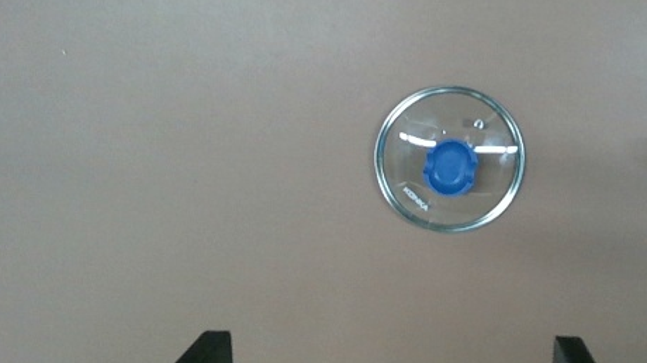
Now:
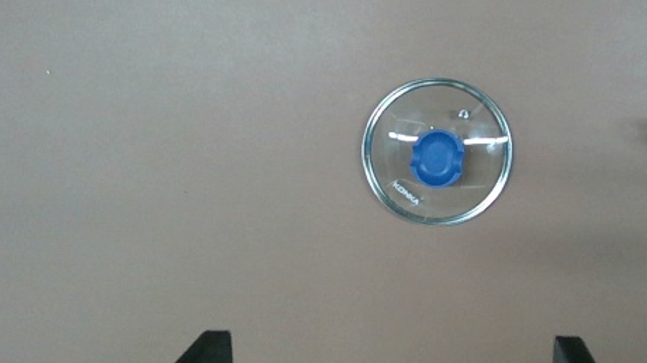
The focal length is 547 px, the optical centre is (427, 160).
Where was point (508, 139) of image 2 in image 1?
[520, 151]
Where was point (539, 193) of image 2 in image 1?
[547, 206]
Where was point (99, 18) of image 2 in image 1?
[118, 1]
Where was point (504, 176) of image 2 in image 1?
[514, 188]
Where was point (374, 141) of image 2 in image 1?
[387, 144]
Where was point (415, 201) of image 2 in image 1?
[424, 207]
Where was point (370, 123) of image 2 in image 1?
[385, 125]
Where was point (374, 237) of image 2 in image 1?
[380, 238]
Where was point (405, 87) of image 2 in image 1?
[422, 93]
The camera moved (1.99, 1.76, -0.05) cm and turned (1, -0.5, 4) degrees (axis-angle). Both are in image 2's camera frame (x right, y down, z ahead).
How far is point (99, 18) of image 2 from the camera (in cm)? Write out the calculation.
Match in image 1: (118, 1)
Lens distortion: small
With the camera's turn undone = (118, 1) rotated by (-1, 0.5, -4) degrees = (116, 34)
Parallax in x = 116 − 99 = 17 px
Pixels from centre = 116 − 427 = -311 px
Depth = (focal length × move right − pixels from centre × move ahead) ÷ parallax = (547 × 1.99 − (-311) × (-0.05)) ÷ 17 = (1088.53 − 15.55) ÷ 17 = 1072.98 ÷ 17 = 63.1 cm
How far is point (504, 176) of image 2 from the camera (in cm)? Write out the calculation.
Match in image 1: (514, 188)
Lens distortion: small
With the camera's turn undone = (514, 188) rotated by (-1, 0.5, -4) degrees = (521, 191)
Parallax in x = 521 − 504 = 17 px
Pixels from centre = 521 − 427 = 94 px
Depth = (focal length × move right − pixels from centre × move ahead) ÷ parallax = (547 × 1.99 − 94 × (-0.05)) ÷ 17 = (1088.53 − (-4.7)) ÷ 17 = 1093.23 ÷ 17 = 64.3 cm
